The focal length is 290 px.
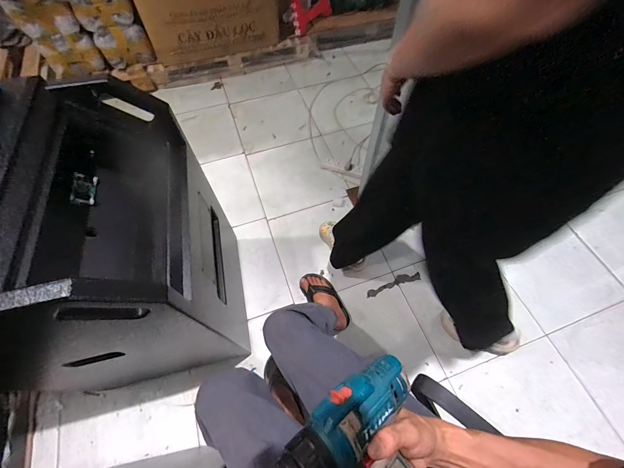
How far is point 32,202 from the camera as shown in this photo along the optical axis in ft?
1.47

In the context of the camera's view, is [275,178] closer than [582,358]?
No

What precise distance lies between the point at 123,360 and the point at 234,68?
1.53 metres

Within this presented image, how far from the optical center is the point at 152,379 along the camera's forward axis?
0.95 metres

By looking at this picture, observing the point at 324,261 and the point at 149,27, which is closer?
the point at 324,261

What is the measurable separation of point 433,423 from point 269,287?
80.9cm

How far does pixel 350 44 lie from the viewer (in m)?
1.70

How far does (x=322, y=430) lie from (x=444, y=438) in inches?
6.50

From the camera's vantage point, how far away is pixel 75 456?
0.85 m

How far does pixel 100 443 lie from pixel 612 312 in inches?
68.97

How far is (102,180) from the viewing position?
0.66m

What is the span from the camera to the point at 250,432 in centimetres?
44.0

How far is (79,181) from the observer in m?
0.62

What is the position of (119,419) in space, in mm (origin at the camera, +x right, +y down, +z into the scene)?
(-593, 572, 890)

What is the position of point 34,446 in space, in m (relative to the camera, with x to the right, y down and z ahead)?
(-0.815, 0.628, 0.853)

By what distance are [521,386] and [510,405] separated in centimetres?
7.8

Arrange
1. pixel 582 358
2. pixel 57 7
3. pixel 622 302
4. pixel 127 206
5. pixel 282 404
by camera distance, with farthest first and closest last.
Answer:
pixel 57 7, pixel 622 302, pixel 582 358, pixel 282 404, pixel 127 206

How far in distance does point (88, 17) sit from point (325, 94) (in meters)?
1.12

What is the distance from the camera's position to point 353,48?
1.67 meters

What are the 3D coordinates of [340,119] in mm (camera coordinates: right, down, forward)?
(146, -574, 1442)

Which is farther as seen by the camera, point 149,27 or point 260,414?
point 149,27

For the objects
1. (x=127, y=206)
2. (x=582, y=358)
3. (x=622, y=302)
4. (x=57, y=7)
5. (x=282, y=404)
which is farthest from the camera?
(x=57, y=7)

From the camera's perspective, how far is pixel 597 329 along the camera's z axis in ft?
3.22
